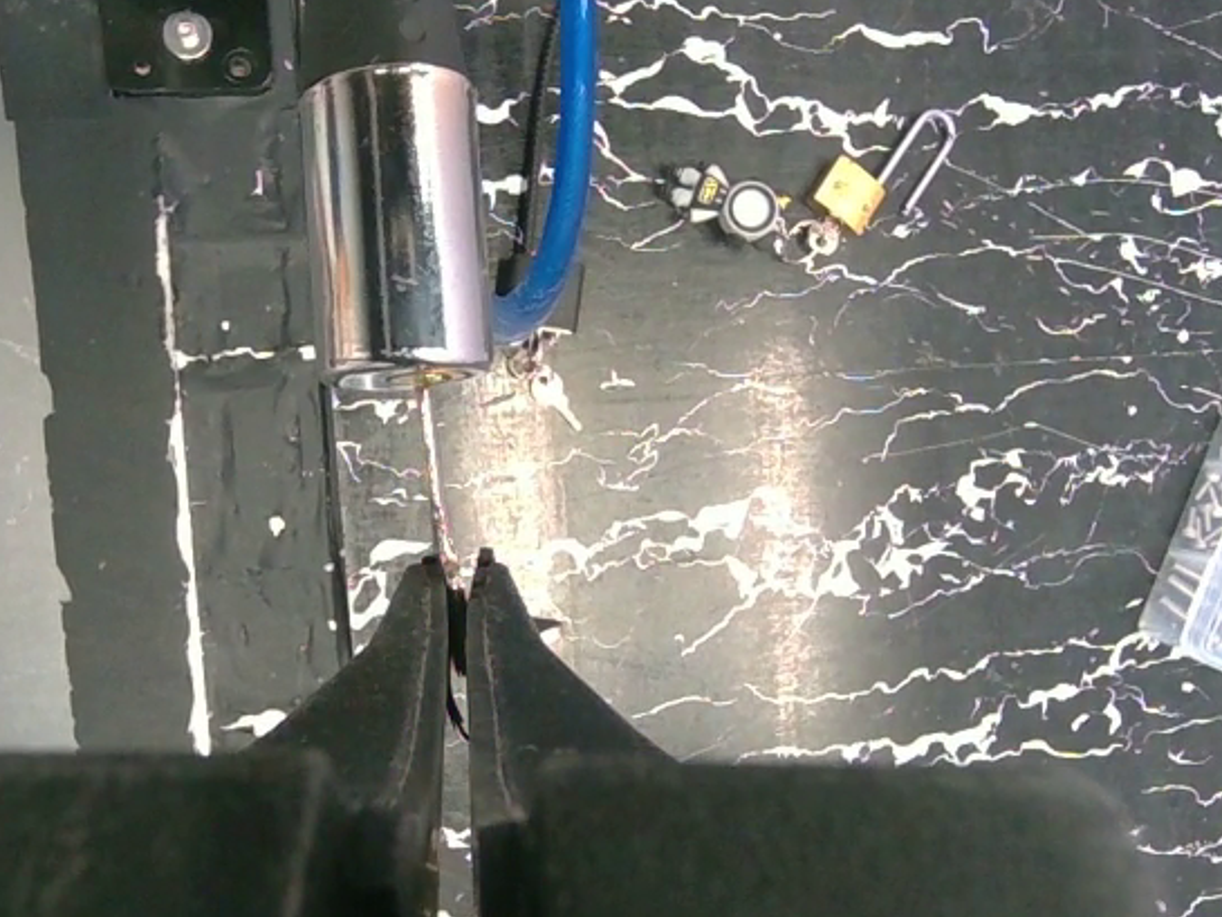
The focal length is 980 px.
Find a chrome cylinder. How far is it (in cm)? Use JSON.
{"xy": [389, 115], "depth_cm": 12.5}
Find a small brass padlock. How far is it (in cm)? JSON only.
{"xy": [850, 193], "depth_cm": 45.7}
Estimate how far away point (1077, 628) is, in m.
0.51
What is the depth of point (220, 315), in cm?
42.4
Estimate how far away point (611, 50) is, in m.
0.45
